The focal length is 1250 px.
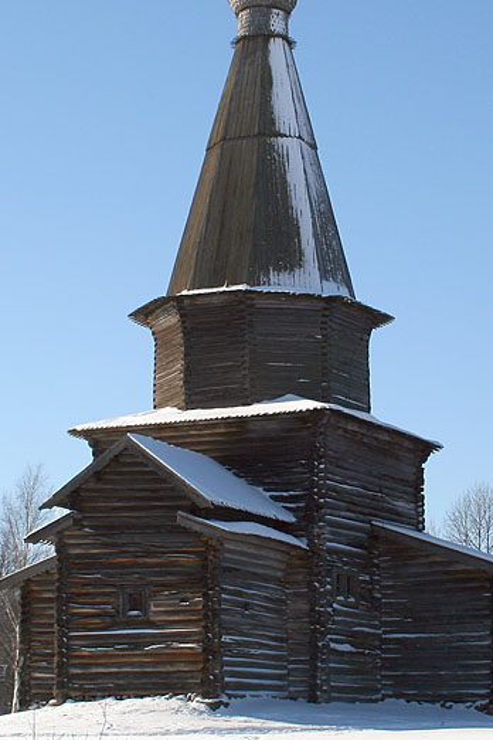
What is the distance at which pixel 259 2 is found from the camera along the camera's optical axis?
2992 cm

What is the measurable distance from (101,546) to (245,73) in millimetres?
12592

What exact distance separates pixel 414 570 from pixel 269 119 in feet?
35.3

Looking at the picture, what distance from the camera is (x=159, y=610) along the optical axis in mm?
22214

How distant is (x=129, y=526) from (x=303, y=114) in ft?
38.4

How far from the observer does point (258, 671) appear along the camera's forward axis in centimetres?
2277

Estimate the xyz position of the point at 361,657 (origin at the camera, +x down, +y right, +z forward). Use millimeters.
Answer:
(5892, 2373, 25651)

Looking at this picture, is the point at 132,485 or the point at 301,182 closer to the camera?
the point at 132,485

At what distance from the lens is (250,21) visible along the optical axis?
98.4 feet

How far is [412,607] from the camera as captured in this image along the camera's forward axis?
84.6ft

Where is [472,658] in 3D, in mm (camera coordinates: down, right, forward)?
(5770, 4523, 24924)

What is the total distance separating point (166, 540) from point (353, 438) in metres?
5.51

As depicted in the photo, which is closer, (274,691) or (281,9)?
(274,691)

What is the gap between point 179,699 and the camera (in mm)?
21286

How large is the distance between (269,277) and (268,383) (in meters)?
2.30

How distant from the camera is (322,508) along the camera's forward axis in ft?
81.0

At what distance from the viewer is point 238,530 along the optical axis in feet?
71.2

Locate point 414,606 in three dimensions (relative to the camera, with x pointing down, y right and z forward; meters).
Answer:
(4.87, 3.47, 25.76)

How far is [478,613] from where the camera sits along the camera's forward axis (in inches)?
984

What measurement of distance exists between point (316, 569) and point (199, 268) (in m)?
7.13
